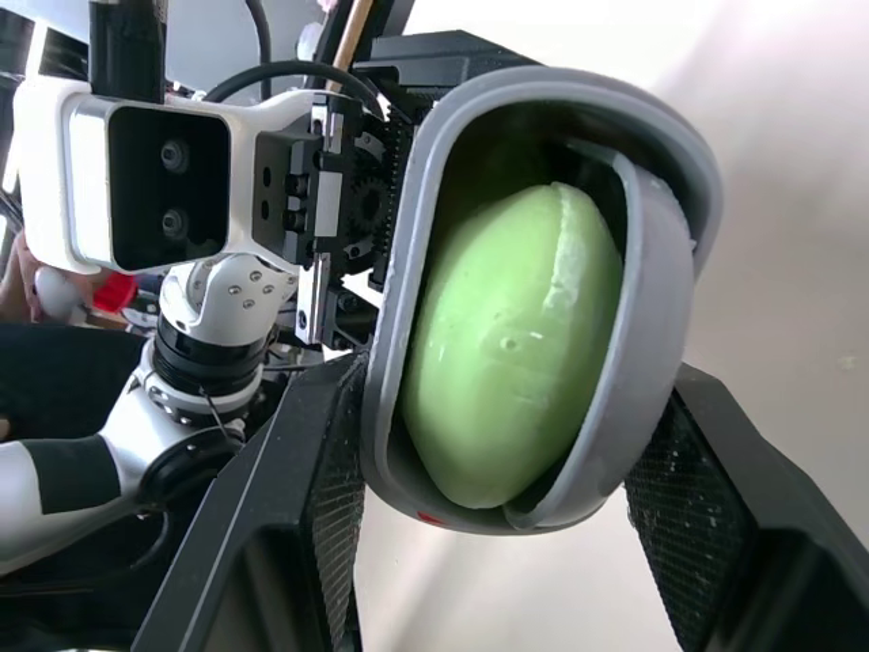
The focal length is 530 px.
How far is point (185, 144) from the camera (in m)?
0.131
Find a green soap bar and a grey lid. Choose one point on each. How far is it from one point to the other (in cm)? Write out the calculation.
Green soap bar: at (516, 353), depth ≈ 6.0 cm
Grey lid: at (652, 285), depth ≈ 6.0 cm
Difference across the image ≈ 1.7 cm
Depth difference = 6.0 − 6.0 = 0.0 cm
Straight-line distance = √(difference across the image² + depth difference²) = √(1.7² + 0.0²) = 1.7 cm
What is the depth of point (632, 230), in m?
0.061
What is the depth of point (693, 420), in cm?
6.5
